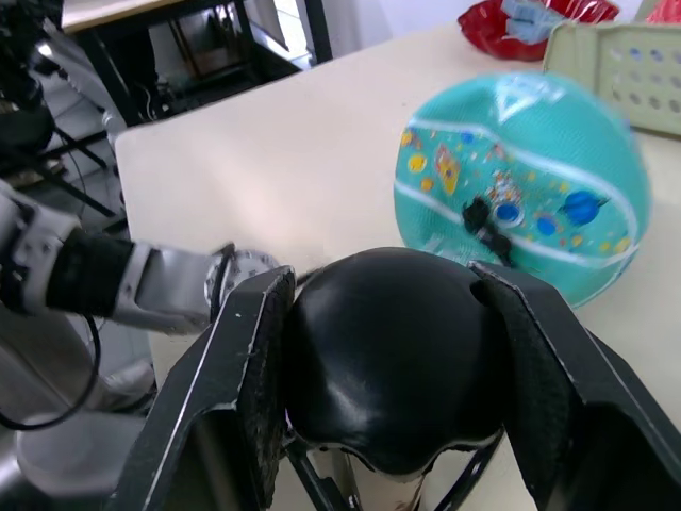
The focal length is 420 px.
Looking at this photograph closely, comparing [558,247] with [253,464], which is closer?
[253,464]

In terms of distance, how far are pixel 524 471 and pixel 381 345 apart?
33 mm

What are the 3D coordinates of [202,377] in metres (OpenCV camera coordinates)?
(-0.020, 0.019, 0.061)

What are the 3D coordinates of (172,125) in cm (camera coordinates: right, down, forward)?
(-28.6, -21.1, 70.3)

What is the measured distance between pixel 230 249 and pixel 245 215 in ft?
0.593

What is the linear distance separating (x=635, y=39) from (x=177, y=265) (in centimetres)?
45.9

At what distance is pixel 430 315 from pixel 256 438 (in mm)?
36

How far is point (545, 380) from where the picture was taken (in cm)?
6.3

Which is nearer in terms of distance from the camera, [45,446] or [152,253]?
[152,253]

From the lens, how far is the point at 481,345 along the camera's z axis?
74mm

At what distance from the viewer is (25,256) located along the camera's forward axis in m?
0.257

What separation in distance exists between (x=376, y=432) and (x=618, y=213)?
9.00 inches

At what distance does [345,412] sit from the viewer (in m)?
0.069

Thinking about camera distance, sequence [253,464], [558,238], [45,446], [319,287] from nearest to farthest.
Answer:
[253,464], [319,287], [558,238], [45,446]

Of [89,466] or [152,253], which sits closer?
[152,253]

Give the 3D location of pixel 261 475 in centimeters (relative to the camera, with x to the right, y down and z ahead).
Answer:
(-1.2, 3.4, 6.3)

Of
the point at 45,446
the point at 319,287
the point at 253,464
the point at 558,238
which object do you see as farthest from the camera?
the point at 45,446

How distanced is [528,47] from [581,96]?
41.2 cm

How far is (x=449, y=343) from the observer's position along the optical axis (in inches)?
2.87

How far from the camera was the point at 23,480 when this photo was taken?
36.1 centimetres

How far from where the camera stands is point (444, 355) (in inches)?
2.82

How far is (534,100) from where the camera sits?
25.2 cm

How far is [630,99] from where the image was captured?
1.390 ft
